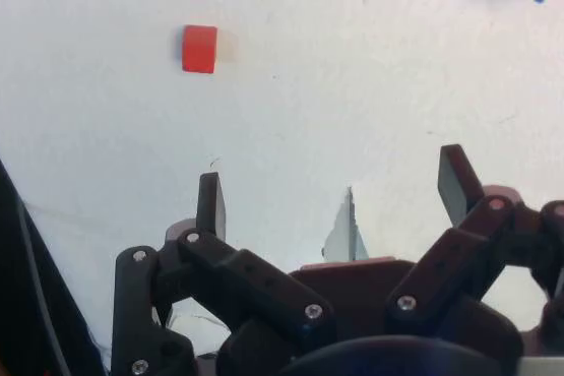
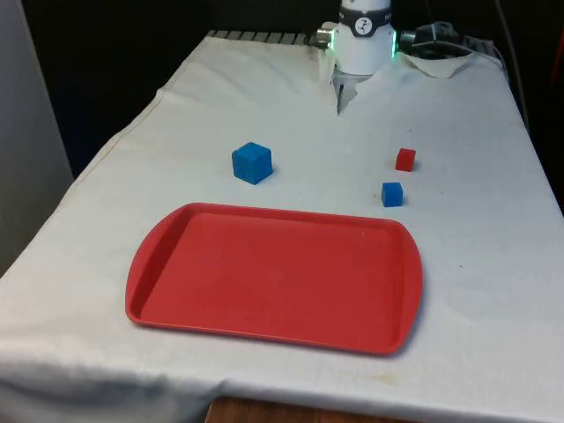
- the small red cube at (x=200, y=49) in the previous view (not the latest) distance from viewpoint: 53.7 centimetres.
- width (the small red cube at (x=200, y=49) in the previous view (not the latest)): 3.1 centimetres.
